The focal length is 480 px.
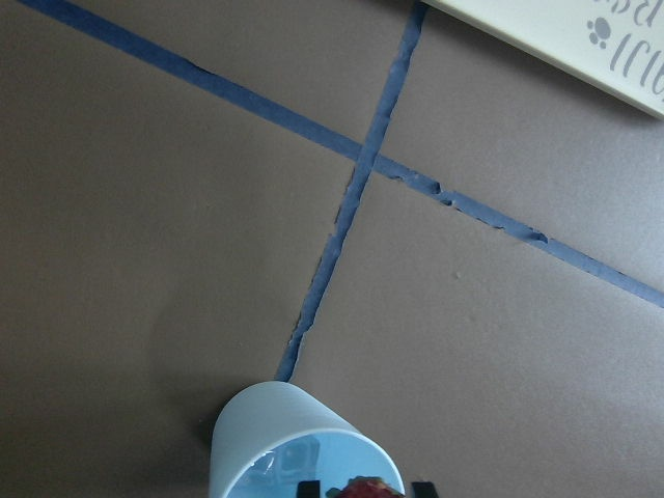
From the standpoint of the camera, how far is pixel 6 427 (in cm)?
21.8

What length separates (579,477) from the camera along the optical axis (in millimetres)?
337

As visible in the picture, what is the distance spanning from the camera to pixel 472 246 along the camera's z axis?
11.48 inches

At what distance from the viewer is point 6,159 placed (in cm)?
21.0

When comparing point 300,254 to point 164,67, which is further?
point 300,254

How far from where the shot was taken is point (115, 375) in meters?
0.231

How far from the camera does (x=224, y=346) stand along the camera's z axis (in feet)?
0.812

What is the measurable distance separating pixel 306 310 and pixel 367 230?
0.182ft

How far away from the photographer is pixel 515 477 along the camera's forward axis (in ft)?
1.042

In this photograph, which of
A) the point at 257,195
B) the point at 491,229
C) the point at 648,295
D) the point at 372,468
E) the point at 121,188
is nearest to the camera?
the point at 372,468

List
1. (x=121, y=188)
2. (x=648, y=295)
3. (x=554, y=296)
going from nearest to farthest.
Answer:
(x=121, y=188)
(x=554, y=296)
(x=648, y=295)

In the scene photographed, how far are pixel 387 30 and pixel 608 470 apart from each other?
336 millimetres

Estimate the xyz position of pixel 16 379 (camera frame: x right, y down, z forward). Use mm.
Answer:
(-143, 58, 218)

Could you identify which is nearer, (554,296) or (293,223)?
(293,223)

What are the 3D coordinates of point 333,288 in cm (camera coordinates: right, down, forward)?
(0.1, 2.0, 26.4)

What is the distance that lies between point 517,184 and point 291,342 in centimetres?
16.9

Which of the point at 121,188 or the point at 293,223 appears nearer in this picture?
the point at 121,188

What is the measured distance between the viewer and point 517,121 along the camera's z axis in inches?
11.61

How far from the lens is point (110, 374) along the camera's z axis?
231 millimetres

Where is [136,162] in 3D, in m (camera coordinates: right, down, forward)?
(-0.092, -0.042, 0.227)

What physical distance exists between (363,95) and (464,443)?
0.218 metres

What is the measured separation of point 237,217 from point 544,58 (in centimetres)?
20.8
